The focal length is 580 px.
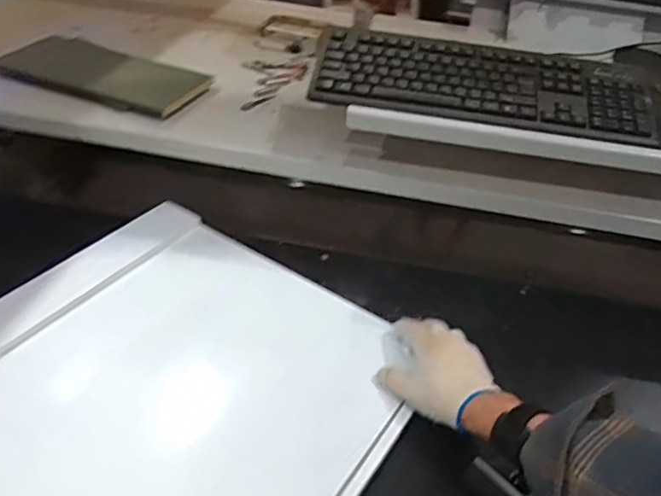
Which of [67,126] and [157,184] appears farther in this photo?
[157,184]

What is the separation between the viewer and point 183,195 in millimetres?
1237

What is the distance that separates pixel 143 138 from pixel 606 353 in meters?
0.708

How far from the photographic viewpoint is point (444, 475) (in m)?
0.631

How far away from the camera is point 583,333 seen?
2.608 feet

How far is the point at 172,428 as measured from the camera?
0.658 meters

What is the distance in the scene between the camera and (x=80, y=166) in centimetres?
116.0

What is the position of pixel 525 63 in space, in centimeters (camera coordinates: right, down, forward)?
(26.7, -25.2, 75.9)

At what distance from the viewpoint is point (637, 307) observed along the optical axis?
31.80 inches

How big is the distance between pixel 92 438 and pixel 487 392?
417 mm

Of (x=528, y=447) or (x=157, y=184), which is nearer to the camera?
(x=528, y=447)

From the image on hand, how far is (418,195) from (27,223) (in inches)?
23.14

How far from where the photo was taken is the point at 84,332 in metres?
0.750

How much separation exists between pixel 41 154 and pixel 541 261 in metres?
0.973

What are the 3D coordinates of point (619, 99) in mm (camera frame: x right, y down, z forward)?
(380, -195, 722)

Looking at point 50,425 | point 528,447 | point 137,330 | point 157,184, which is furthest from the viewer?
point 157,184

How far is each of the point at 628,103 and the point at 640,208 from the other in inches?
6.75

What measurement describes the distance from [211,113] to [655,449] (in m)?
0.736

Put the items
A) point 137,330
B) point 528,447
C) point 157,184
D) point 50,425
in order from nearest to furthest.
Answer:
1. point 528,447
2. point 50,425
3. point 137,330
4. point 157,184

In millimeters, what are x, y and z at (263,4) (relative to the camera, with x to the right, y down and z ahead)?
(-148, -544, 1284)

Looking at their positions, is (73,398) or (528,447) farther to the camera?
(73,398)

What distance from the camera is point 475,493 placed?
0.619 meters

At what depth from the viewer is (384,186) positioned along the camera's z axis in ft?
2.639
